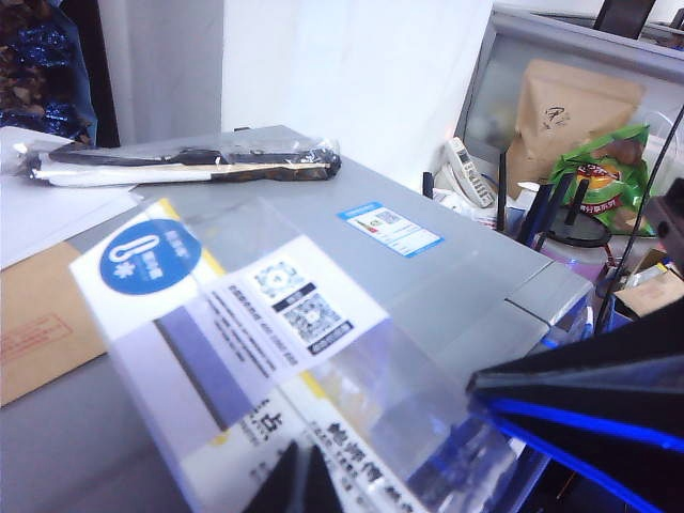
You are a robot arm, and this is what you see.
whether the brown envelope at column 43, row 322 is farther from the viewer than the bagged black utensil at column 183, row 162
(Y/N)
N
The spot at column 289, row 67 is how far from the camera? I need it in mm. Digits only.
590
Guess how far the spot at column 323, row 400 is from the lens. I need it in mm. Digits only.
114
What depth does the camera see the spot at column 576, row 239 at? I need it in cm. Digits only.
78.8
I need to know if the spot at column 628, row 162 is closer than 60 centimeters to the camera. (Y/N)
N
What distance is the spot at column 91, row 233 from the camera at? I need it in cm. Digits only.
26.5
